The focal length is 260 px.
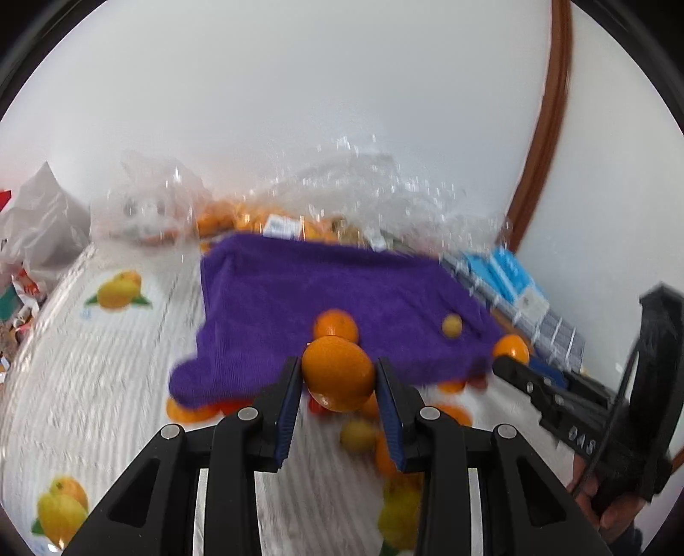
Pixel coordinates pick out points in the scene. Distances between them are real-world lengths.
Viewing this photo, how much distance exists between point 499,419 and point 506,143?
2.220 ft

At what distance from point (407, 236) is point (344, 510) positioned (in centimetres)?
44.4

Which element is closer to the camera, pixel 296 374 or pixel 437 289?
pixel 296 374

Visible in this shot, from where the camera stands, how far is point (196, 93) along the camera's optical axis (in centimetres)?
30.1

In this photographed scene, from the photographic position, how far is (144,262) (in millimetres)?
269

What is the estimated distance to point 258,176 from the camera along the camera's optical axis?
16.64 inches

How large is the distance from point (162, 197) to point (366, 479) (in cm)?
32.5

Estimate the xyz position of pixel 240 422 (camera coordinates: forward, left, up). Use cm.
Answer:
(7.3, 3.1, -4.0)

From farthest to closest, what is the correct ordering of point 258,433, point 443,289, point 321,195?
point 321,195 > point 443,289 > point 258,433

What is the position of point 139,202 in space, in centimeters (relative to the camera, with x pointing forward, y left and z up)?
(21.3, 21.7, 10.2)

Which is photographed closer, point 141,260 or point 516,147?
point 141,260

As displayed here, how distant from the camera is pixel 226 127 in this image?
0.360m

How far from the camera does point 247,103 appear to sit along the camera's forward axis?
1.134ft

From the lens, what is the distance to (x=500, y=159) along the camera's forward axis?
538 millimetres

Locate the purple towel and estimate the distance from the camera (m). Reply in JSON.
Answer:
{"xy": [325, 300], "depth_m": 0.308}

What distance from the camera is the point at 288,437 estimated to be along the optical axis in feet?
0.262

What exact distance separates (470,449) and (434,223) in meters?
0.543

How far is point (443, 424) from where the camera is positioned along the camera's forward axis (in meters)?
0.071
